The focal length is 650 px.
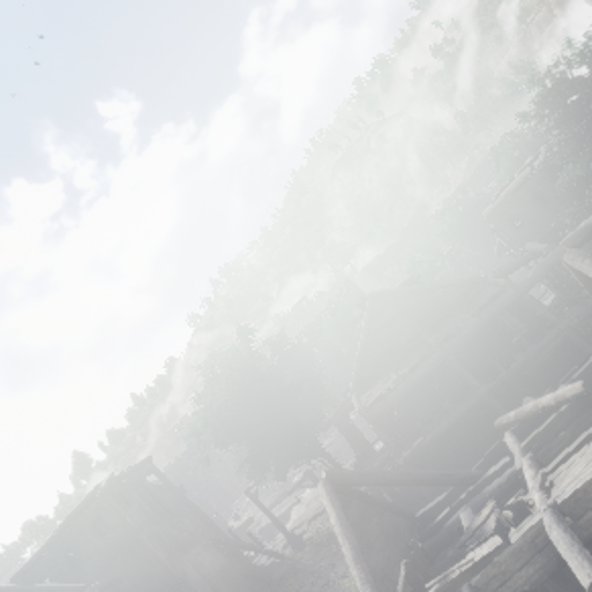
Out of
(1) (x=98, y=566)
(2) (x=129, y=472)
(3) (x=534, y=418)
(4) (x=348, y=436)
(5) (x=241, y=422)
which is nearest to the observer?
(3) (x=534, y=418)

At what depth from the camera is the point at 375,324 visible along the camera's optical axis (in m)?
34.3

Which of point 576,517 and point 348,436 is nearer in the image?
point 576,517

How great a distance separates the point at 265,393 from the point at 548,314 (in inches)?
745

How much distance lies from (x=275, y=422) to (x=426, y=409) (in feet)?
44.7

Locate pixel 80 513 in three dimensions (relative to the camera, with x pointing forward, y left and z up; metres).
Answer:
(32.47, 11.19, -11.19)

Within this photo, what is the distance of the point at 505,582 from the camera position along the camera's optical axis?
47.9 feet

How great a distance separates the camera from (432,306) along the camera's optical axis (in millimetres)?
33991

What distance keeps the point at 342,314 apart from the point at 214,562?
150 feet

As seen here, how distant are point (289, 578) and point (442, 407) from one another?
1265cm

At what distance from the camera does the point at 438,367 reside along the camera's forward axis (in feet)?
103

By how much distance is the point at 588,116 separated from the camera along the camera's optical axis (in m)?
35.3

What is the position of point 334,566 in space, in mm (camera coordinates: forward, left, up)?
(34342, -1489, -13396)

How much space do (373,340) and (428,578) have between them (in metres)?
18.8

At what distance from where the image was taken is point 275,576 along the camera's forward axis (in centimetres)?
3750

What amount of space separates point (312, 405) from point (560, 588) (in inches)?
1080

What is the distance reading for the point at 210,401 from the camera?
142 feet

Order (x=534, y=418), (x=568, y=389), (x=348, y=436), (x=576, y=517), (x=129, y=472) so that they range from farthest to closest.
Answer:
(x=348, y=436), (x=129, y=472), (x=534, y=418), (x=568, y=389), (x=576, y=517)

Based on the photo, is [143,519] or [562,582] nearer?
[562,582]

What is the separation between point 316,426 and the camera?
42.7 m

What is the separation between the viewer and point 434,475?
2090cm

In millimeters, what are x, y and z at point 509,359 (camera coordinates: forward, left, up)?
(32716, -9252, -2795)

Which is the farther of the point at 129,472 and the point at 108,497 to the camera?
the point at 129,472
